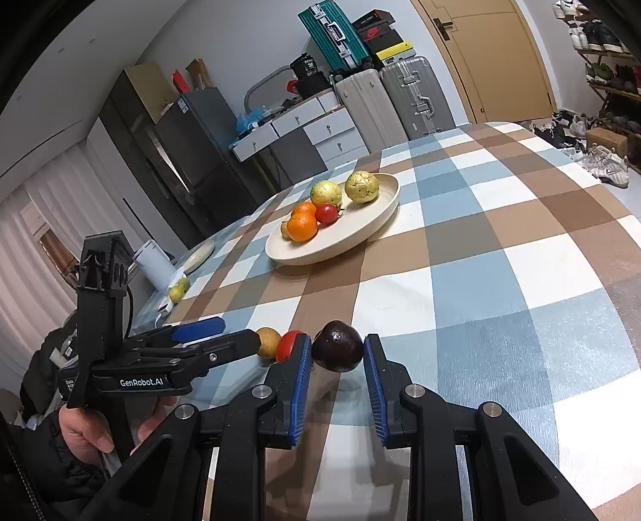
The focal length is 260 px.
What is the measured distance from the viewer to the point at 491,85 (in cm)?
146.7

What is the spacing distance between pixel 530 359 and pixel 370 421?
101 millimetres

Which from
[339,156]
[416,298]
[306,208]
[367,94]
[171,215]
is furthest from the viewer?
[171,215]

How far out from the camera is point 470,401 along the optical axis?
105 mm

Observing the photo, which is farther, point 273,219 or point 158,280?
point 158,280

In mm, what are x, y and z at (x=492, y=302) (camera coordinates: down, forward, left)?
(27, 144, -115)

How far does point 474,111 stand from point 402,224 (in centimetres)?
227.3

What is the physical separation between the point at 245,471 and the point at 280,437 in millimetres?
18

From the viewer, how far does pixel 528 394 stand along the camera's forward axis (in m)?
0.087

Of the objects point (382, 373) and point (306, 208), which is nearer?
point (382, 373)

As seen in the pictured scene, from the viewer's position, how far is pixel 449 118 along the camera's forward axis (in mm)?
1396

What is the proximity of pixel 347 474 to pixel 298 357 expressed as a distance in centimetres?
8.2

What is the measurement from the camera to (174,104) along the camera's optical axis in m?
1.706

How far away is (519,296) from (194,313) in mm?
425

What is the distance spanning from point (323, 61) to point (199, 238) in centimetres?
232.6

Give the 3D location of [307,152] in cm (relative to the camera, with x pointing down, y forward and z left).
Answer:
(-102.6, 230.3, 13.7)

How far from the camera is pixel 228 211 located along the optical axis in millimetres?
2395

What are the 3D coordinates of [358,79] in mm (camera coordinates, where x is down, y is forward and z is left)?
(-1220, 1405, -232)

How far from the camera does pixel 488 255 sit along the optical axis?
0.578 ft

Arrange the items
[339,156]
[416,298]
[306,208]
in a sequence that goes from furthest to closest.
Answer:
[339,156] → [306,208] → [416,298]

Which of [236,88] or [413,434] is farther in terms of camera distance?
[236,88]

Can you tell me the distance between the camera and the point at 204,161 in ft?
6.783

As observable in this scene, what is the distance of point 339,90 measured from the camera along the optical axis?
1.493 m
